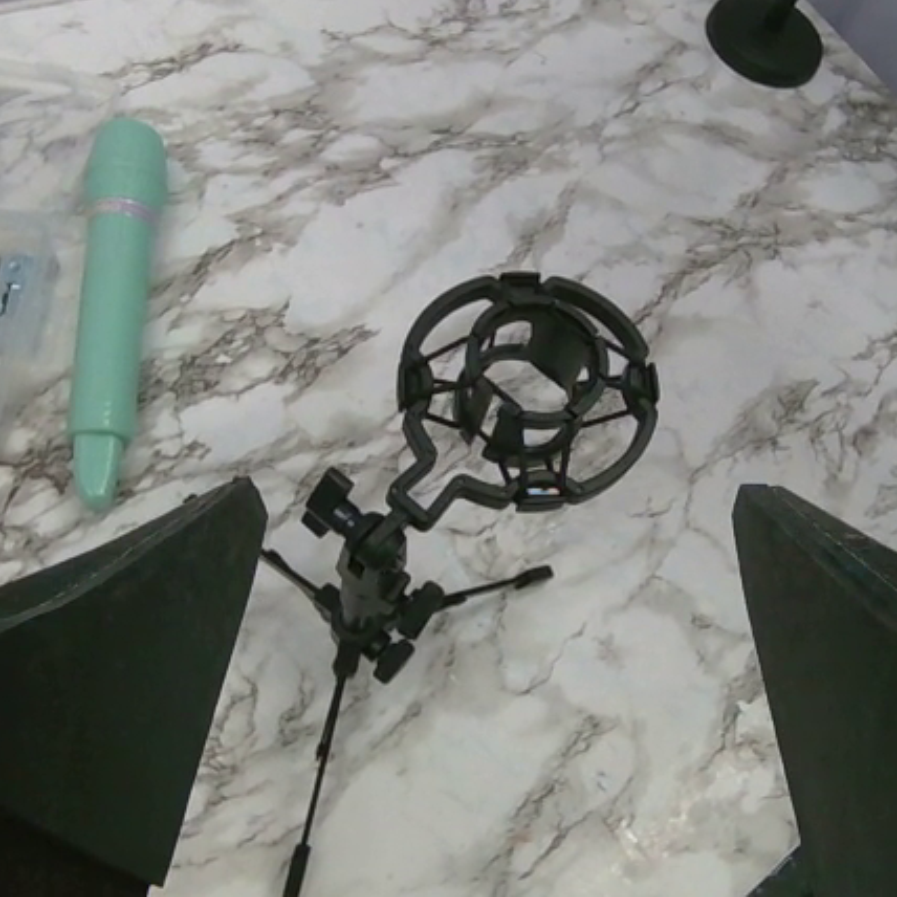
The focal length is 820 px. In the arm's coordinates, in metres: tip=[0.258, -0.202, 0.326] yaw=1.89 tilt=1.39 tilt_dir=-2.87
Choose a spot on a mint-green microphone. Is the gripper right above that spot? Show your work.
Mint-green microphone: at (114, 290)
Where the gripper would land: (374, 735)
Gap right in the picture ≈ -0.165 m
Gap up in the picture ≈ 0.217 m
Picture right, in the arm's axes = (cos(yaw), sin(yaw)) = (cos(1.89), sin(1.89)) = (-0.314, 0.949)
Picture up, in the arm's axes = (-sin(yaw), cos(yaw)) = (-0.949, -0.314)
Move = gap right × picture right + gap up × picture up = -0.165 × (-0.314, 0.949) + 0.217 × (-0.949, -0.314) = (-0.154, -0.225) m
Goal = tip + move = (0.258, -0.202) + (-0.154, -0.225) = (0.104, -0.427) m
Length of the move = √((-0.154)² + (-0.225)²) = 0.273 m
Lined up (within 0.02 m)? 0.273 ≥ 0.02, so no
